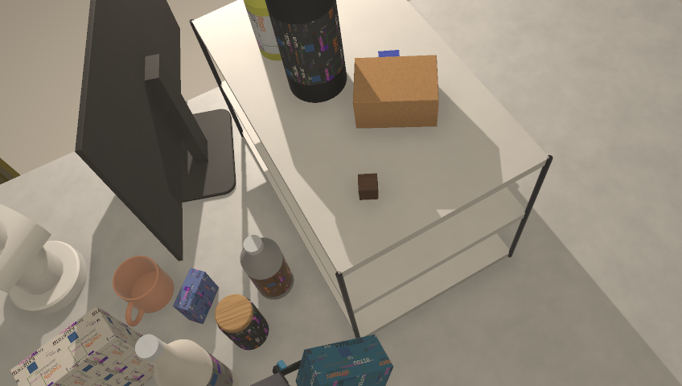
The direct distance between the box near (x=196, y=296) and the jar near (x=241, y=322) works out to 125 mm.
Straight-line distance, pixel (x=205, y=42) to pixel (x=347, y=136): 304 mm.
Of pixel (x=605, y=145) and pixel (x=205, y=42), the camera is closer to pixel (x=205, y=42).
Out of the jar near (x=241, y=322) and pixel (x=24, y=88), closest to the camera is the jar near (x=241, y=322).
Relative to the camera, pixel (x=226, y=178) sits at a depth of 1161 mm.
